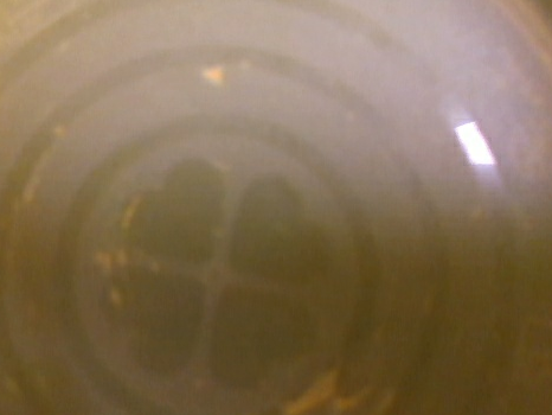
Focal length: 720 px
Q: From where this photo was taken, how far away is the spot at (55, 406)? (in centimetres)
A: 7.1
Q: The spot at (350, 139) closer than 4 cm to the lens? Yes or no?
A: No.
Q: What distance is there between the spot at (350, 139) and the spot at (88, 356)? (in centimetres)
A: 3.4
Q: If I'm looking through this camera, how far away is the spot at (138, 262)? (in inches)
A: 2.8
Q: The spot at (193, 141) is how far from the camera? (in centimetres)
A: 7.2
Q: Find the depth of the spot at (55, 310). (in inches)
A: 2.8
